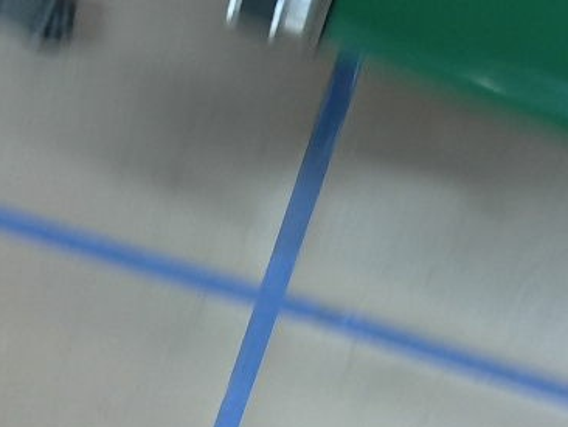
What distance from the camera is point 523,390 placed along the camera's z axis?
11.61 inches

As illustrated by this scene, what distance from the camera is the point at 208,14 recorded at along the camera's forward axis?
275 millimetres

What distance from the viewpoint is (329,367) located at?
0.30 m

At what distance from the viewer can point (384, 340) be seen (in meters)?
0.30

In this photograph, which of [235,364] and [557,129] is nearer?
[557,129]

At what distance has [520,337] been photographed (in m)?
0.29

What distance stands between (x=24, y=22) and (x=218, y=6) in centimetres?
7.4

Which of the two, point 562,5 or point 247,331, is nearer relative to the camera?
point 562,5

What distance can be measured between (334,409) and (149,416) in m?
0.08

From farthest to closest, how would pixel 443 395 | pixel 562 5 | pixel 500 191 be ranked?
pixel 443 395
pixel 500 191
pixel 562 5

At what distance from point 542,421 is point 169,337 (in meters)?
0.16

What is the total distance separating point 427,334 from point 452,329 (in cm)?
1.0

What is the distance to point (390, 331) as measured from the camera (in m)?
0.29

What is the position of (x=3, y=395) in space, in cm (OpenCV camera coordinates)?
(-11.9, 7.8, 31.9)

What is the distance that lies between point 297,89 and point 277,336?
10.2cm

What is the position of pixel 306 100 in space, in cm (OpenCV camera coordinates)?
(0.9, -4.4, 27.8)

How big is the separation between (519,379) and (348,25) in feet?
0.57

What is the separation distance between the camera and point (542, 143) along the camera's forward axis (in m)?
0.27

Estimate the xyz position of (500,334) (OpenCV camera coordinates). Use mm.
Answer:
(89, 50, 291)

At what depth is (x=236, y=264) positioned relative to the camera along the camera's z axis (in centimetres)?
29.6

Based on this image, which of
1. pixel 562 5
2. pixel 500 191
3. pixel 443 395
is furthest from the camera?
pixel 443 395

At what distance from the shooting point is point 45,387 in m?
0.32

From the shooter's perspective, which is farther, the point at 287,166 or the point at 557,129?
the point at 287,166
